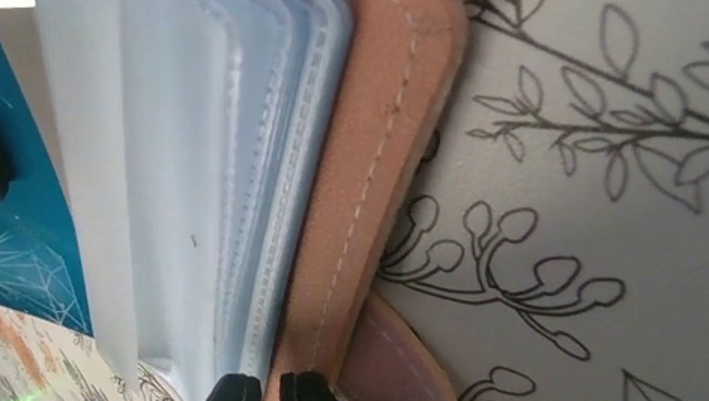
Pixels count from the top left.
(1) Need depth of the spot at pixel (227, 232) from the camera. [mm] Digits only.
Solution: 82
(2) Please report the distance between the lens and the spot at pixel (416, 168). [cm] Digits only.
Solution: 7.0
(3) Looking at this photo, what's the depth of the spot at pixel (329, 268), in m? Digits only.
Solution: 0.078
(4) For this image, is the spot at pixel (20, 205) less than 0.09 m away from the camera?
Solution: No.
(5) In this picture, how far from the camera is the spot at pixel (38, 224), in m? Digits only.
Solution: 0.112
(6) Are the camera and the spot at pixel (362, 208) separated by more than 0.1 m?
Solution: No.
